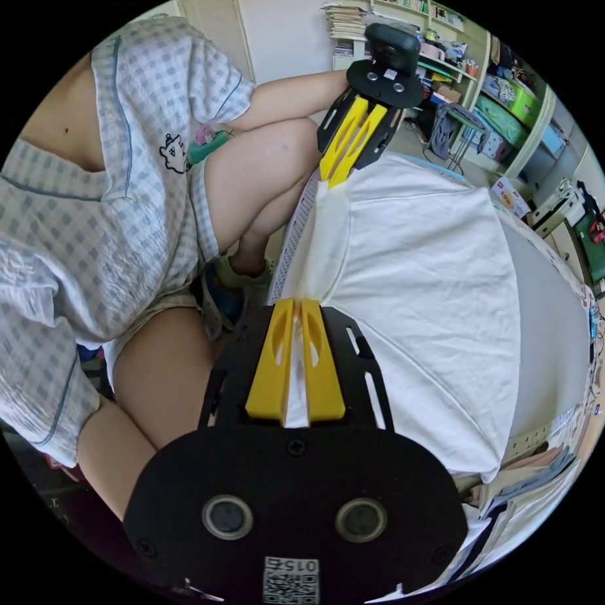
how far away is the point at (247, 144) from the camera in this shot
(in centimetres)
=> 28.4 cm
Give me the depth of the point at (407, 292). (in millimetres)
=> 258 mm
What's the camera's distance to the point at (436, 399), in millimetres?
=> 208 mm
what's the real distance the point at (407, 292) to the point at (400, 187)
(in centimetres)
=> 23.5 cm
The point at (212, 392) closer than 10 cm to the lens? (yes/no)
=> Yes
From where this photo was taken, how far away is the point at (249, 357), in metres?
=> 0.079 m
